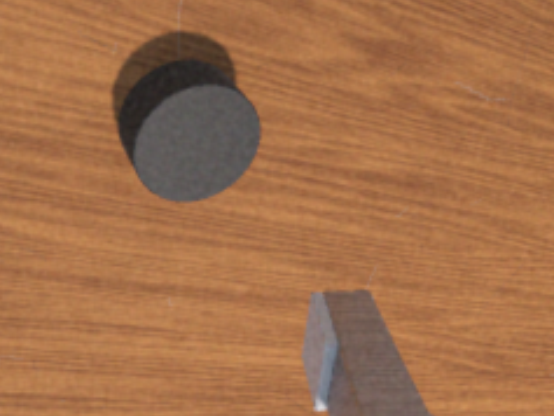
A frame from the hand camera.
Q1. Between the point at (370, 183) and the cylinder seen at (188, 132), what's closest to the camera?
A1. The cylinder seen at (188, 132).

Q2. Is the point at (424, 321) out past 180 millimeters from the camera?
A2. Yep.

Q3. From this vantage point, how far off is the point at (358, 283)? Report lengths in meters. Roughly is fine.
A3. 0.37 meters.

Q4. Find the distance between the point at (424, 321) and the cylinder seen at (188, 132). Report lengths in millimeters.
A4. 212 millimeters.

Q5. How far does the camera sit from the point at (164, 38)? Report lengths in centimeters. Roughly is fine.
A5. 25 centimeters.

